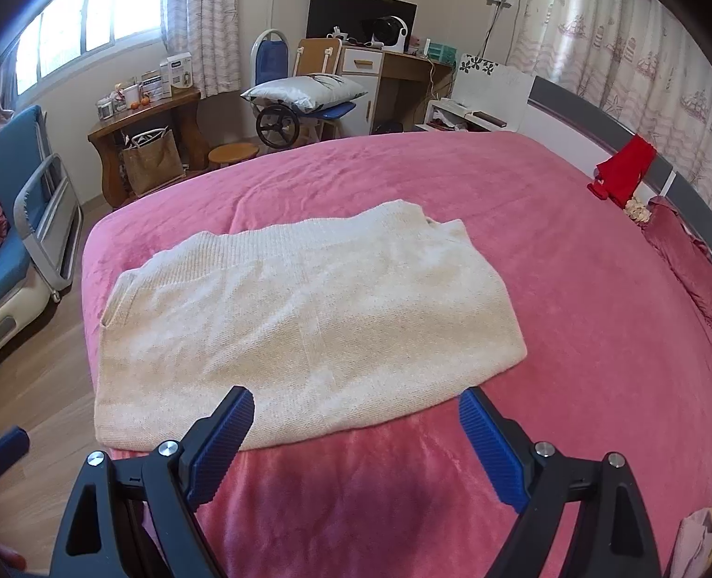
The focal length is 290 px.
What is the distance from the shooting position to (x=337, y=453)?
21.9 centimetres

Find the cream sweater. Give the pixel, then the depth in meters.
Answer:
(306, 328), 0.261 meters

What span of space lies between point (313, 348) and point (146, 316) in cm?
19.7

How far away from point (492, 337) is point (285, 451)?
9.18 inches

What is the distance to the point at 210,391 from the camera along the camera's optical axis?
227 millimetres

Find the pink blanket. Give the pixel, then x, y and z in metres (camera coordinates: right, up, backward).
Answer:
[571, 244], at (0.480, 0.109, -0.504)

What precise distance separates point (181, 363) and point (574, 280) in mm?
606

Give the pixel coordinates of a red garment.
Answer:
(625,169)

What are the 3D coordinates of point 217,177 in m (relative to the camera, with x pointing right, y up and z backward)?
(-0.283, 0.234, -0.513)

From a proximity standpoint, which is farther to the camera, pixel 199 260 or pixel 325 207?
pixel 325 207

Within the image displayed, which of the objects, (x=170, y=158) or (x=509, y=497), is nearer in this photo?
(x=509, y=497)

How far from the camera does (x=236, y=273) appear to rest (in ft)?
0.971

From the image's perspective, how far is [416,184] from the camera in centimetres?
53.8

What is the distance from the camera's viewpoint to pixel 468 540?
16.6cm

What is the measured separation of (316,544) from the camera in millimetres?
162

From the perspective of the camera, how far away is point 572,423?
0.241 m

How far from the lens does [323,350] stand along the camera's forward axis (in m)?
0.256

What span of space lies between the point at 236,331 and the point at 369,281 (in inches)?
5.56

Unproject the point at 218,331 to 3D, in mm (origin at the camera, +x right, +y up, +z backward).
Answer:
(-134, -40, -254)

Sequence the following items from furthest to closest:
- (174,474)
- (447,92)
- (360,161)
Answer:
(447,92), (360,161), (174,474)
